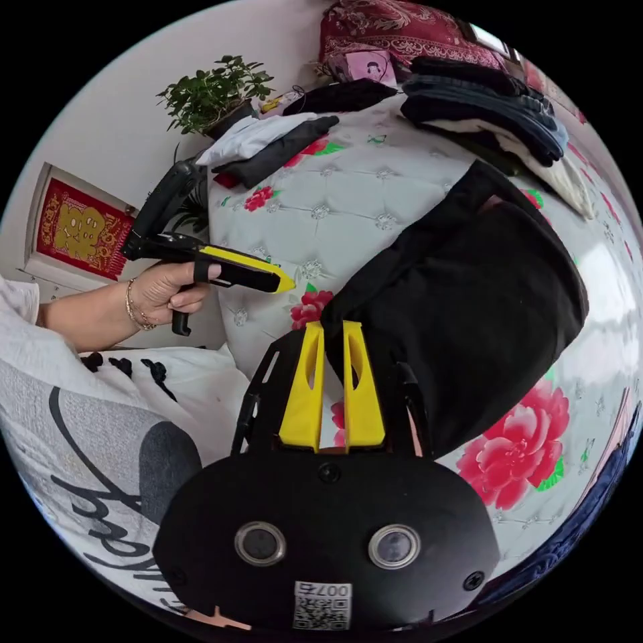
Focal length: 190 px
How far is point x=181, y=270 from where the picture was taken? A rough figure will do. 15 centimetres.
